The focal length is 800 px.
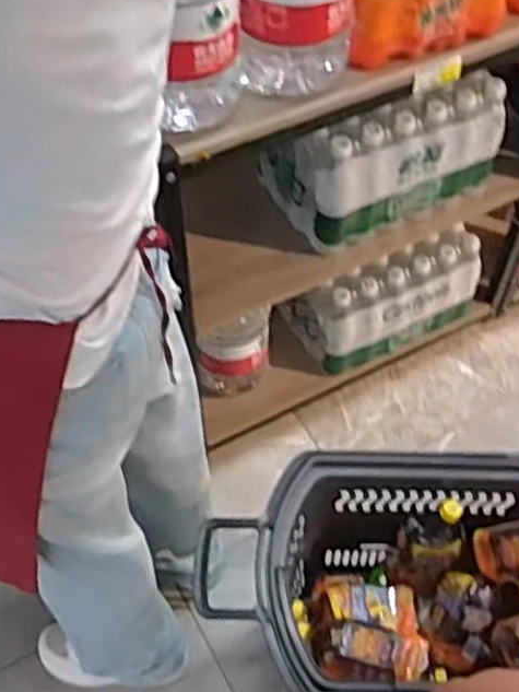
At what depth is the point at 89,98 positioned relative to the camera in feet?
1.74

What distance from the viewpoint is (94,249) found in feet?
2.20

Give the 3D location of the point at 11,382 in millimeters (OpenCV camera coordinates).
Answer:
(-227, 34, 734)

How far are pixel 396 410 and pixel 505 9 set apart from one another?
896mm

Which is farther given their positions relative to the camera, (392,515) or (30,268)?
(392,515)

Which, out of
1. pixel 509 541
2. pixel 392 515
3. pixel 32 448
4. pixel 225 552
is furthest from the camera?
pixel 225 552

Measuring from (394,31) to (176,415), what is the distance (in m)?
0.63

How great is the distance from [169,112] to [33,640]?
37.96 inches

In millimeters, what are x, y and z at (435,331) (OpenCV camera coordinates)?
(410, -32, 1863)

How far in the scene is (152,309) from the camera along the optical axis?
876 mm

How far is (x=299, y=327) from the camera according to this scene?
181.9 centimetres

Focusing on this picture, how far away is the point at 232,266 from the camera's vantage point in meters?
1.50

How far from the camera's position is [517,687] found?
49.3 cm

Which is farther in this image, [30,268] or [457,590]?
[457,590]

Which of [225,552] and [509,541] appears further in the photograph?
[225,552]

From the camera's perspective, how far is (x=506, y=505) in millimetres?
1307

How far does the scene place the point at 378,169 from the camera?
1.37 meters

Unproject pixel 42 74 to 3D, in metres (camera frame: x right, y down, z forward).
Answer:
(-0.129, -0.161, 0.484)

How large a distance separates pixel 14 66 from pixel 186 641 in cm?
120.1

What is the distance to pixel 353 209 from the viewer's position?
139.4 cm

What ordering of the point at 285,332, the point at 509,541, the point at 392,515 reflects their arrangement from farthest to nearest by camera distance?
the point at 285,332 → the point at 392,515 → the point at 509,541

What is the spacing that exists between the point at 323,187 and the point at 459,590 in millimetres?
710

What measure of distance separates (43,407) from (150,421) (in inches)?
14.07
